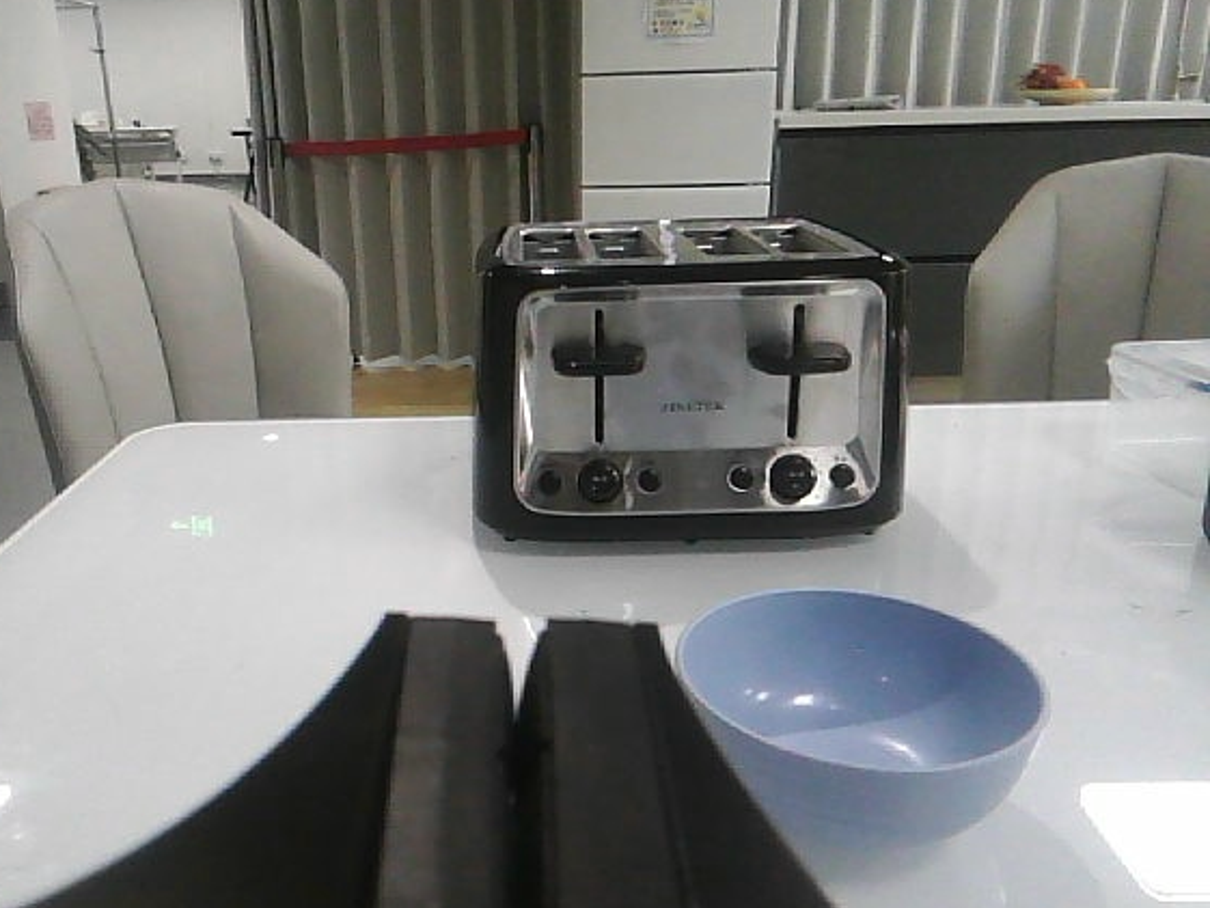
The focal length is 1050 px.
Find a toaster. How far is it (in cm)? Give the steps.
Position in the image: (691, 374)
Endpoints: (477, 379), (904, 379)
Size in pixels = 904 - 477 = 427 px
Actual size ~ 25.4 cm
Depth = focal length * actual size / size in pixels = 1050 * 25.4 / 427 = 62.5 cm
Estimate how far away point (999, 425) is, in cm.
87.6
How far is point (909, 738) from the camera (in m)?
0.446
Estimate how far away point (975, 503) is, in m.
0.723
